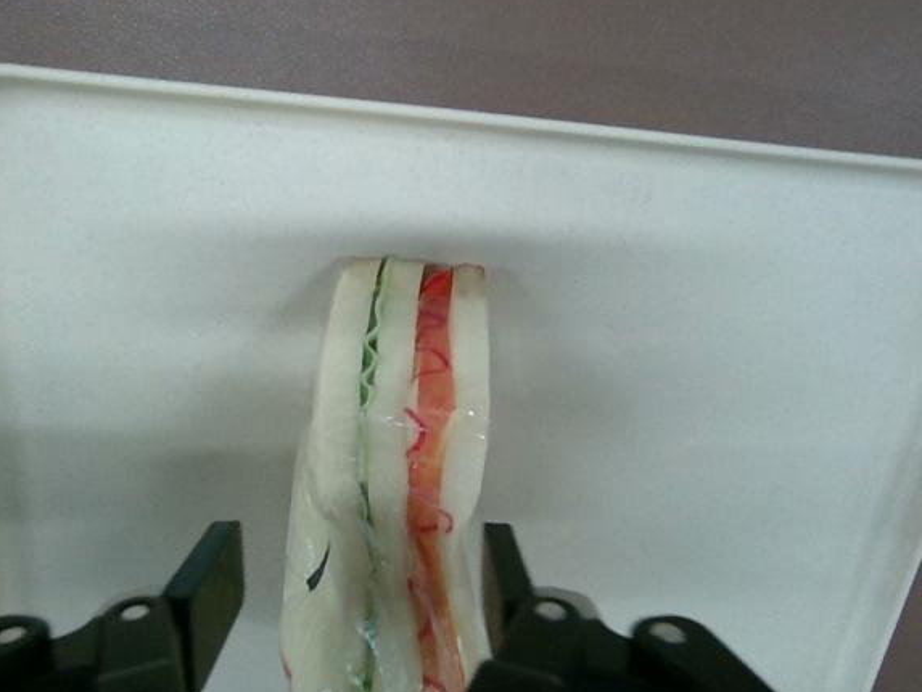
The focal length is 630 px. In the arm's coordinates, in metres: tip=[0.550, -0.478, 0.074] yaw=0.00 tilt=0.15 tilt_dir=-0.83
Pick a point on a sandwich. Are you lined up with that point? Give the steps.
Sandwich: pixel (395, 436)
Where the gripper would land: (364, 539)
Error right in the image ≈ 0.009 m
Error up in the image ≈ 0.025 m
Image right, in the arm's axes = (cos(yaw), sin(yaw)) = (cos(0.00), sin(0.00)) = (1.000, 0.000)
Image up, in the arm's axes = (-sin(yaw), cos(yaw)) = (0.000, 1.000)
Move = error right × image right + error up × image up = 0.009 × (1.000, 0.000) + 0.025 × (0.000, 1.000) = (0.009, 0.025) m
Goal = tip + move = (0.550, -0.478) + (0.009, 0.025) = (0.559, -0.453) m
Distance to move = √(0.009² + 0.025²) = 0.027 m
Lined up (within 0.02 m)? 0.027 ≥ 0.02, so no
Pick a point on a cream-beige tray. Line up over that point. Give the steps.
Cream-beige tray: pixel (118, 275)
Where the gripper would land: (364, 539)
Error right in the image ≈ -0.077 m
Error up in the image ≈ 0.062 m
Image right, in the arm's axes = (cos(yaw), sin(yaw)) = (cos(0.00), sin(0.00)) = (1.000, 0.000)
Image up, in the arm's axes = (-sin(yaw), cos(yaw)) = (0.000, 1.000)
Move = error right × image right + error up × image up = -0.077 × (1.000, 0.000) + 0.062 × (0.000, 1.000) = (-0.077, 0.062) m
Goal = tip + move = (0.550, -0.478) + (-0.077, 0.062) = (0.473, -0.416) m
Distance to move = √((-0.077)² + 0.062²) = 0.099 m
Lined up to begin with (within 0.02 m)? 0.099 ≥ 0.02, so no
